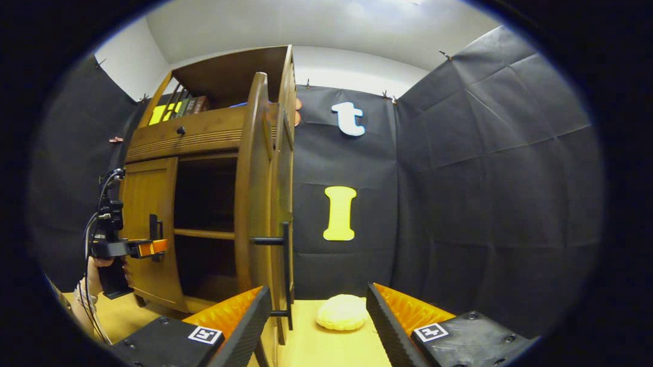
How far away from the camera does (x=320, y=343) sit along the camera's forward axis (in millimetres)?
381

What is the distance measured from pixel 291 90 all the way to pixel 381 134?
0.68 metres

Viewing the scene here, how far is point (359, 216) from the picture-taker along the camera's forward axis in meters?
1.02

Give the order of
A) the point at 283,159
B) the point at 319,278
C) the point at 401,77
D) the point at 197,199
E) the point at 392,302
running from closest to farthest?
1. the point at 392,302
2. the point at 283,159
3. the point at 197,199
4. the point at 319,278
5. the point at 401,77

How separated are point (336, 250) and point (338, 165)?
52.2 centimetres

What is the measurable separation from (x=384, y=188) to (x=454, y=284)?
27.08 inches

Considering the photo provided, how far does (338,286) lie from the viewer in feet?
3.04

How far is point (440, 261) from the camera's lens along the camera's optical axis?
67.0cm

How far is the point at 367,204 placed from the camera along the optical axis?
1039 millimetres

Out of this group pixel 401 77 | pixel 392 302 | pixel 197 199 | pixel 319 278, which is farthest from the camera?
pixel 401 77

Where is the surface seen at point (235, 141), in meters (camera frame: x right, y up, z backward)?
(-0.219, 0.121, -0.432)

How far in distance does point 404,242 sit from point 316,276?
0.52m

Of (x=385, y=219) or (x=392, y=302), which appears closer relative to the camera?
(x=392, y=302)

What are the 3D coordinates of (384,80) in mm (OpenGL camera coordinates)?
(525, 1054, -1477)

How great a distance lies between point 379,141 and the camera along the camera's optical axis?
3.719ft

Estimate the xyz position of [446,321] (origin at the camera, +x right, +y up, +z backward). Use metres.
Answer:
(0.063, -0.075, -0.059)

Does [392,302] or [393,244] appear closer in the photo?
[392,302]

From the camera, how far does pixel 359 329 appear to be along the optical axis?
0.46 m

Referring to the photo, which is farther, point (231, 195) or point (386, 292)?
point (231, 195)

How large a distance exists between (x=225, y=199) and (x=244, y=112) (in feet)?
1.49

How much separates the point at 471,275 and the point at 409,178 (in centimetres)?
64.5

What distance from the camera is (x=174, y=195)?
398 mm

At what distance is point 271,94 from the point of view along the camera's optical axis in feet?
2.89
